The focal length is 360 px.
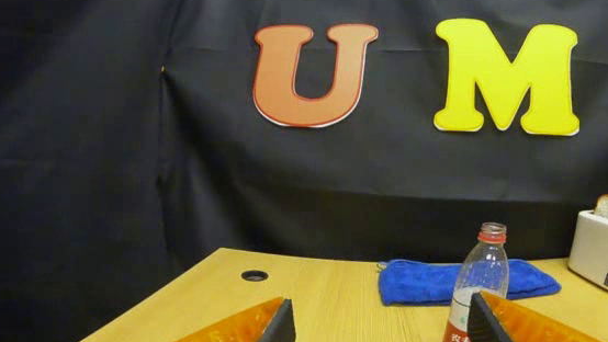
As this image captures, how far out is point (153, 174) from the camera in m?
0.812

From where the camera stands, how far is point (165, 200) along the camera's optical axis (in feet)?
2.740

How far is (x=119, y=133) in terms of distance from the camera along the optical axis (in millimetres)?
733

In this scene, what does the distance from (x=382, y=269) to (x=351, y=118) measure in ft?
1.179

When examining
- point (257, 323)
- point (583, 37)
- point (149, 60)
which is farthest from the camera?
point (149, 60)

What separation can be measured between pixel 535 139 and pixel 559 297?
37.6cm

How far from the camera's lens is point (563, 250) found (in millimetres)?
614

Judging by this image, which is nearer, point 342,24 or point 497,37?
point 497,37

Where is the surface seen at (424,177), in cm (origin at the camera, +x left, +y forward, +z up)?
(-24.4, 67.8, -1.6)

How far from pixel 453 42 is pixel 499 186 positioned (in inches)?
14.62

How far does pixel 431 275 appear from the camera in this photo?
22.48 inches

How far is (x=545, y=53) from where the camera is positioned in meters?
0.579

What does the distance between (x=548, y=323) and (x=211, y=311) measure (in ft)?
1.633

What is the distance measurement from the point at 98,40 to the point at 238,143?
1.490 ft

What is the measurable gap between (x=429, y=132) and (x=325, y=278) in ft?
1.302

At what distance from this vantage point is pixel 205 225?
33.30 inches

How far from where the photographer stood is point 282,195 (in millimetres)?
772

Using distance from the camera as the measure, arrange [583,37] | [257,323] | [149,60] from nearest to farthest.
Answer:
[257,323], [583,37], [149,60]

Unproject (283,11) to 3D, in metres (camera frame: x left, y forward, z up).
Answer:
(0.069, 0.782, 0.444)

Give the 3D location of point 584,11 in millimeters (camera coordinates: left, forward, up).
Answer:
(-640, 538, 437)

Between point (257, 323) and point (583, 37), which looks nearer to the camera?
point (257, 323)

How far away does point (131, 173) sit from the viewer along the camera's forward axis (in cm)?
76.3

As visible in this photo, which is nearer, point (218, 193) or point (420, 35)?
point (420, 35)
